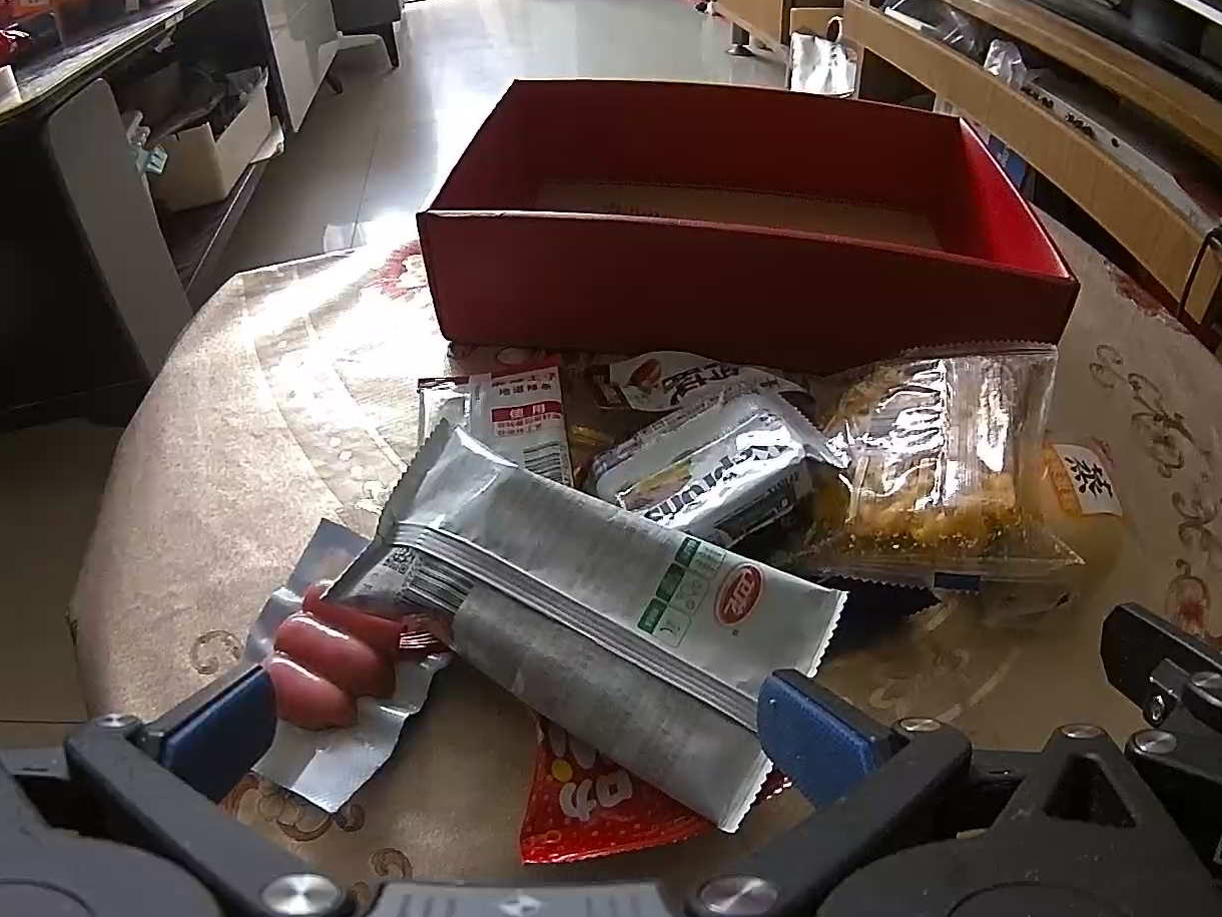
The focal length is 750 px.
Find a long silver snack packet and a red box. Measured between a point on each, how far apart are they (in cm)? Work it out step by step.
Long silver snack packet: pixel (637, 634), depth ≈ 18.6 cm
Red box: pixel (703, 227), depth ≈ 25.9 cm
Gap in the image plane ≈ 14.1 cm
Depth gap = 25.9 − 18.6 = 7.3 cm
Distance = √(gap in the image plane² + depth gap²) = √(14.1² + 7.3²) = 15.9 cm
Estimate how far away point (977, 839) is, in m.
0.06
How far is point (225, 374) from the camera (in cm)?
33.3
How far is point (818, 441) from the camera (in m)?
0.22
